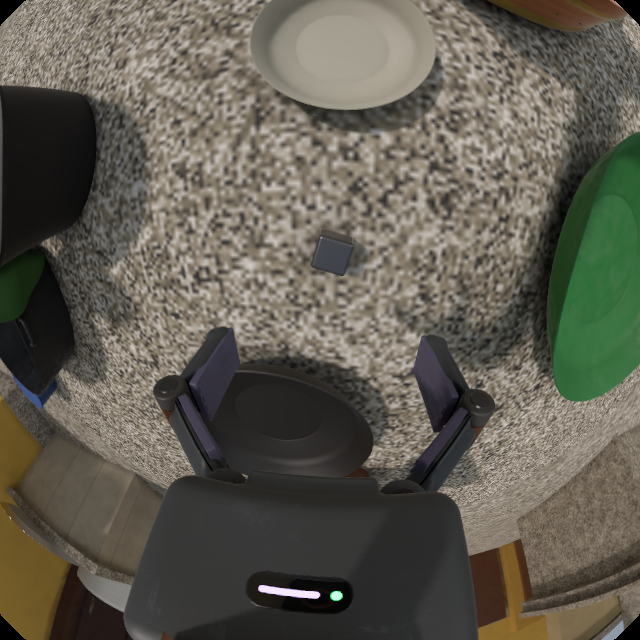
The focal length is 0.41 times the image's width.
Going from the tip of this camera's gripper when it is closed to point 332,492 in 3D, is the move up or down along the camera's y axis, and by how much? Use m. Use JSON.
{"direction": "down", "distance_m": 0.024}

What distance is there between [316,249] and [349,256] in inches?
1.79

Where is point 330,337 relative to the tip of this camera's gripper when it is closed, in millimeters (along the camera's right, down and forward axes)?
(16, 16, 338)

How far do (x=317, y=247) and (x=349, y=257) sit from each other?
4.5 cm

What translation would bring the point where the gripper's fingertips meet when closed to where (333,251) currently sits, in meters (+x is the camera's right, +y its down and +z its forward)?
(0.015, -0.107, 0.206)

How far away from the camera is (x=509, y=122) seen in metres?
0.249

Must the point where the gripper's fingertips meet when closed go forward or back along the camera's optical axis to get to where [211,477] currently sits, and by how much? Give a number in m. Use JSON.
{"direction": "back", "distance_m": 0.075}

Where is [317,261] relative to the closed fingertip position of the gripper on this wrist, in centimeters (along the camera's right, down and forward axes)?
(-0.7, -9.5, 21.5)

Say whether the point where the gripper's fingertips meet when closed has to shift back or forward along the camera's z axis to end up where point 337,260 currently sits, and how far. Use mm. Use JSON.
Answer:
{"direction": "forward", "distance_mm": 212}

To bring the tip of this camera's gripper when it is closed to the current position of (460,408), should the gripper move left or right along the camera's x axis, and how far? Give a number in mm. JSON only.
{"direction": "right", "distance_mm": 48}

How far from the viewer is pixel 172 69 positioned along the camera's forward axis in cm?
23.3

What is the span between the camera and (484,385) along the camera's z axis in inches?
20.39

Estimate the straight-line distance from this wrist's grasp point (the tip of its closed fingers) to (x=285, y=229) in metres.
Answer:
0.292

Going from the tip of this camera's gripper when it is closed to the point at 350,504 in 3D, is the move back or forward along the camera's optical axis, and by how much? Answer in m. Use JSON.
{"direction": "back", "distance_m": 0.090}

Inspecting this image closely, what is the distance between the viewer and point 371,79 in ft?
0.806

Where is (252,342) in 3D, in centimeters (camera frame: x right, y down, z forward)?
(-13.0, 4.3, 49.2)

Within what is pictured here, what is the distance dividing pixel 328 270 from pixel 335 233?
5.8 cm

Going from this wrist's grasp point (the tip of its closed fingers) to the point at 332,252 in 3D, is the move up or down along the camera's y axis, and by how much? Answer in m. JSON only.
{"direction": "up", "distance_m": 0.106}

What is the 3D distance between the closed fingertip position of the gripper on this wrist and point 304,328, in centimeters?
33.3

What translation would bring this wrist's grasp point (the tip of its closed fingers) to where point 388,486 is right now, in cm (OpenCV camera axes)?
(1.5, 2.9, -7.6)
